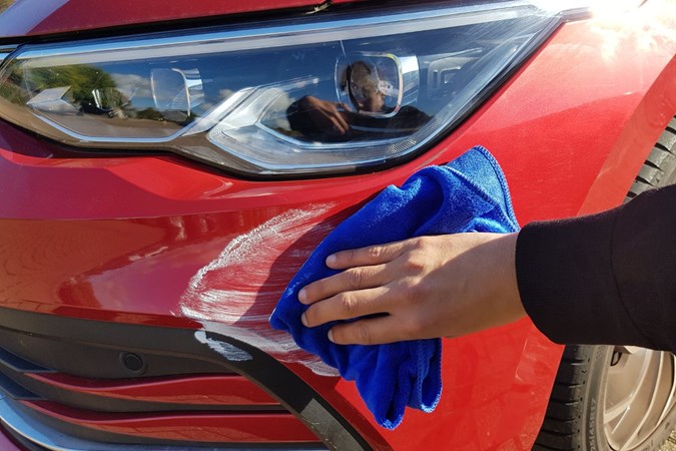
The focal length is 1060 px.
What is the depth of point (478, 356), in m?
1.069
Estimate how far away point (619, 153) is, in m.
1.104
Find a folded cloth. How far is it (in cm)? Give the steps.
Position in the image: (389, 222)
Edges: (349, 379), (477, 146)
Apparent size = sqrt((477 - 349)^2 + (379 - 146)^2) = 266 px
Actual size ≈ 24.5 cm
Distance = focal length * actual size / apparent size = 1060 * 24.5 / 266 = 97.6 cm
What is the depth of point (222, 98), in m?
1.056
